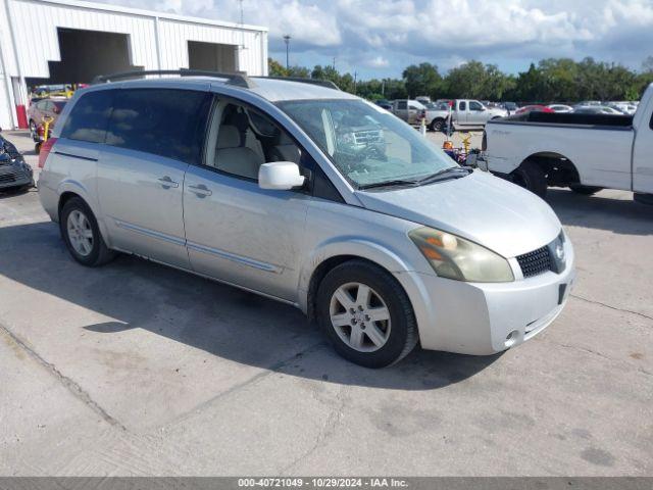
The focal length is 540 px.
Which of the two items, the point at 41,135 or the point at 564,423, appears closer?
the point at 564,423

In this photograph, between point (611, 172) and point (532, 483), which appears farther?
point (611, 172)

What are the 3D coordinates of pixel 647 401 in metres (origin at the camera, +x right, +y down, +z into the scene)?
(1.94, 0.95, 3.27)

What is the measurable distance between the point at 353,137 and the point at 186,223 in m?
1.48

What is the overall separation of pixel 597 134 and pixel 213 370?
6723mm

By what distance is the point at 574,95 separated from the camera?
63406 mm

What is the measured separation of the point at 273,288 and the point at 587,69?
251 ft

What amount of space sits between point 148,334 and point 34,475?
59.9 inches

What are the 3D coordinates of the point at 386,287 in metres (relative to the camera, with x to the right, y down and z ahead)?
(0.36, 0.26, 3.29)

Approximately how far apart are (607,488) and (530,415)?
0.60 metres

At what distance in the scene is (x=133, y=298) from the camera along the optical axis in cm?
473

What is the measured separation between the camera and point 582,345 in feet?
13.0

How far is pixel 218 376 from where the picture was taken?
11.5ft

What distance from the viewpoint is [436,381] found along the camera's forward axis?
3473 millimetres

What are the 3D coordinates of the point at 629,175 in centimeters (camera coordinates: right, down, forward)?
(426, -98, 762)

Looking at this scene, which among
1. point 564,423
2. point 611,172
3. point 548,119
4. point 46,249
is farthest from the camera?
point 548,119

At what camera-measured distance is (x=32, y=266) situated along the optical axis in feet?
18.3

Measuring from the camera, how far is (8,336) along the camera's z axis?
4035mm

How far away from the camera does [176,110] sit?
14.6ft

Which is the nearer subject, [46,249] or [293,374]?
[293,374]

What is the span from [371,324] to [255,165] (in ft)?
5.15

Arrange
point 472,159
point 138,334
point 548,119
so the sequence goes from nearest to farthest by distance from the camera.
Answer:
1. point 138,334
2. point 472,159
3. point 548,119

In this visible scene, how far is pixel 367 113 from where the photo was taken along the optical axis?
4504 mm
